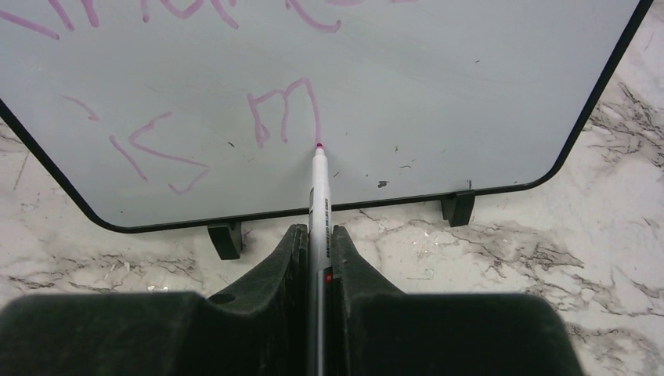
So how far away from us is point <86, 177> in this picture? 189 millimeters.
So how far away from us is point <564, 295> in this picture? 248 millimeters.
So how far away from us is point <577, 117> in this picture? 187 millimeters.
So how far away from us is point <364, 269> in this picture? 92 millimeters.
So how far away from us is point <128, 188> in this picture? 198 millimeters.
